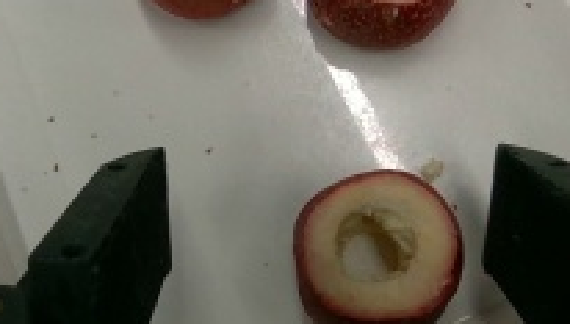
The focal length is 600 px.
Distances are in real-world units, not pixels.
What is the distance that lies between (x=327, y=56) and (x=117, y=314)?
76 millimetres

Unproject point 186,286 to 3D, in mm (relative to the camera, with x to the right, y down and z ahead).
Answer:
(-20, 25, 121)

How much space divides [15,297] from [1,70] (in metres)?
0.087

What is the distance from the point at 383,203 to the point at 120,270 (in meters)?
0.048

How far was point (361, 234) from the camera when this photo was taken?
0.107 meters

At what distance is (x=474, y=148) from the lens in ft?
0.402

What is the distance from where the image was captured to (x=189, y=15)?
12.5 centimetres

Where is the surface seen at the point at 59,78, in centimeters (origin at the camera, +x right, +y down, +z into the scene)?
(-5.0, -1.9, 13.3)

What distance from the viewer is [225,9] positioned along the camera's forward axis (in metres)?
0.124

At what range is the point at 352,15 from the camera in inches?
4.47

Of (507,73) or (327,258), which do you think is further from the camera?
(507,73)

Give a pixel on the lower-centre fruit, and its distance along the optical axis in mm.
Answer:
(377, 256), 107 mm

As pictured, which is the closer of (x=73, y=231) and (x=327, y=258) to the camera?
(x=73, y=231)

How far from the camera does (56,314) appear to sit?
0.064m

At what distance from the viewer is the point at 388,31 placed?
115mm

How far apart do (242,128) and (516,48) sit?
0.197 ft

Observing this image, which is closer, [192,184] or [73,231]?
[73,231]

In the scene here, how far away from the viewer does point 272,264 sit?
0.397ft
